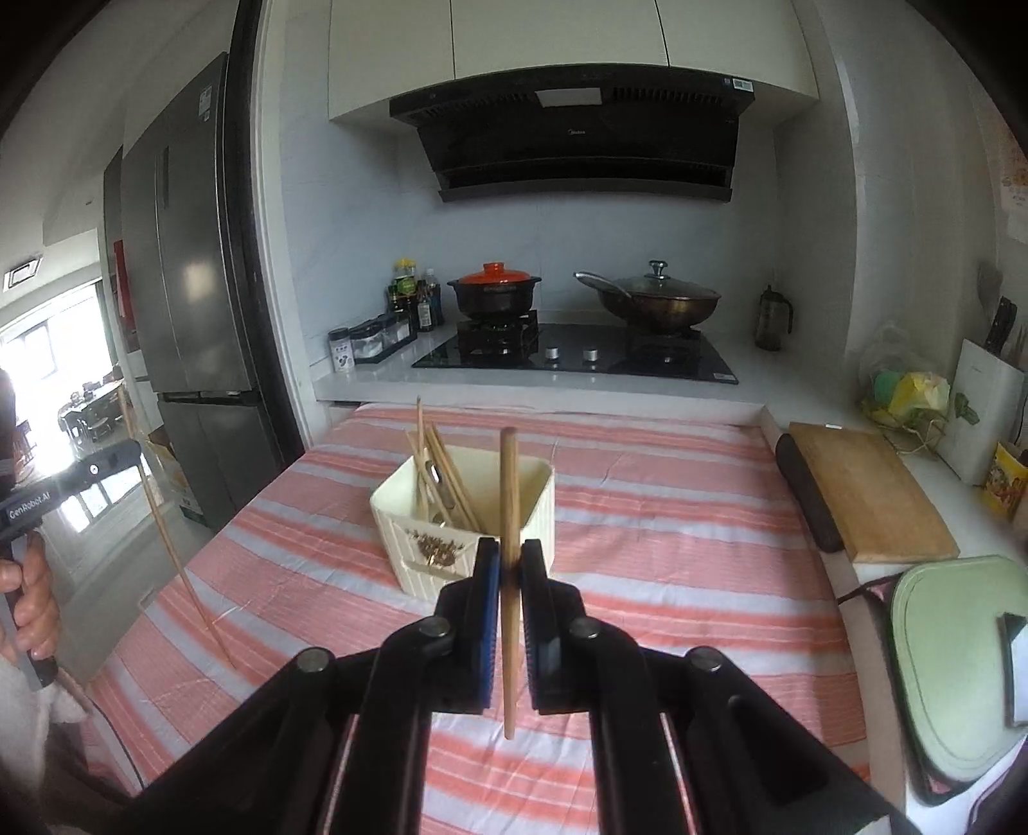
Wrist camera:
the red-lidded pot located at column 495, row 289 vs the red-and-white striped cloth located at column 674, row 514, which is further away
The red-lidded pot
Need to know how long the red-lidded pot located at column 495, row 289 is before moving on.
8.8 inches
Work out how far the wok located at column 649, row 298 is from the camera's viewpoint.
30.7 inches
